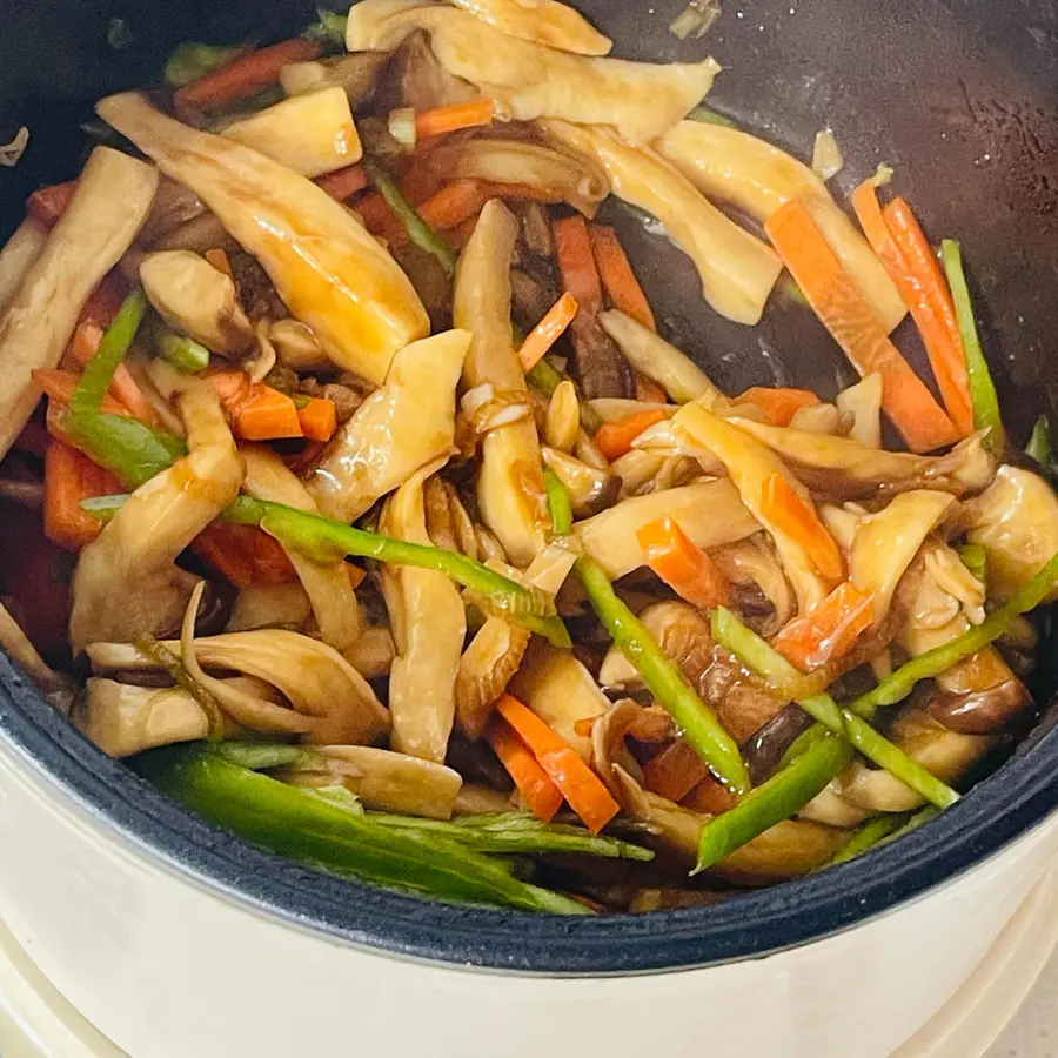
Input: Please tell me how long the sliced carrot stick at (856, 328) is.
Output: It comes to about 5 centimeters.
